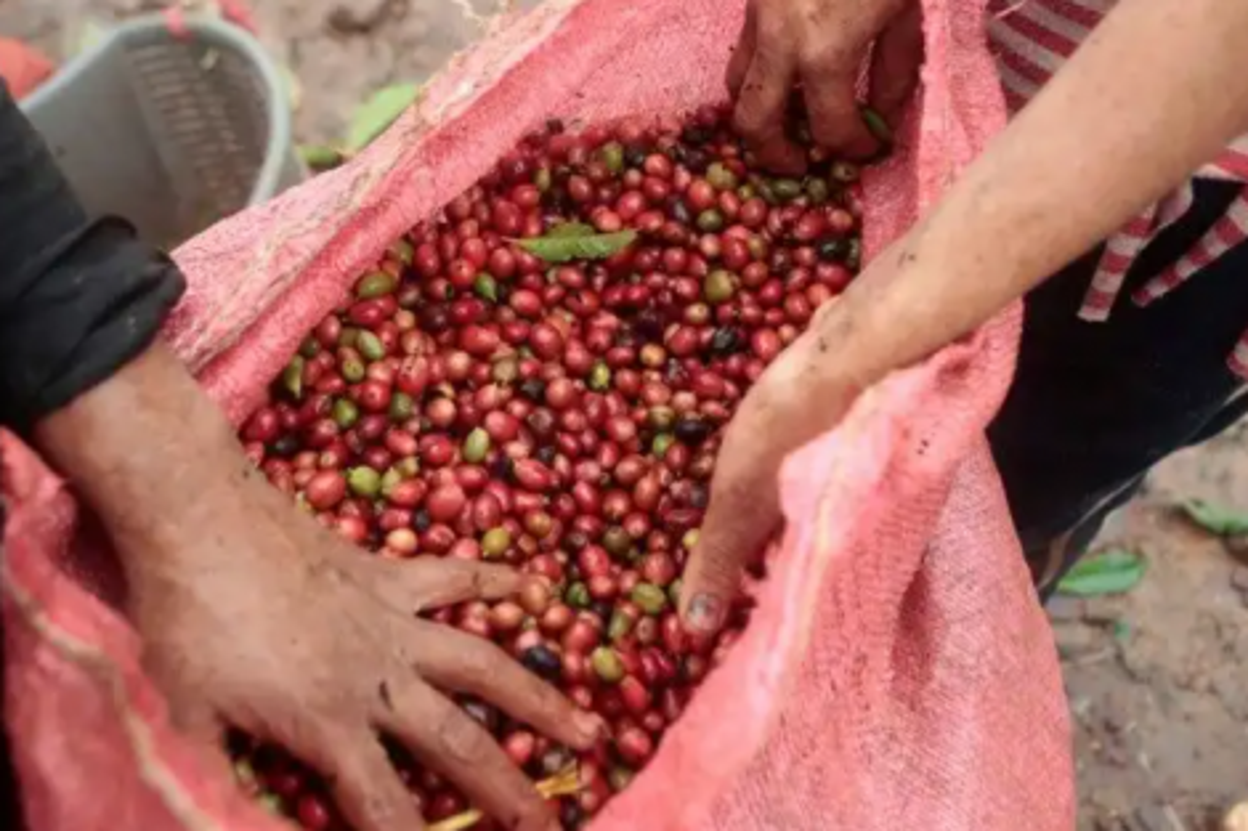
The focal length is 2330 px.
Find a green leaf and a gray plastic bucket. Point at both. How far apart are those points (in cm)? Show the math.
Green leaf: at (577, 245), depth ≈ 118.9 cm
Gray plastic bucket: at (171, 126), depth ≈ 161.5 cm
Gap in the image plane ≈ 31.2 cm
Depth gap = 161.5 - 118.9 = 42.6 cm
Distance = √(gap in the image plane² + depth gap²) = √(31.2² + 42.6²) = 52.8 cm
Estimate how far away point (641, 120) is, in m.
1.231
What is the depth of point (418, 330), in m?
1.161
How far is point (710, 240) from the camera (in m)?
1.197
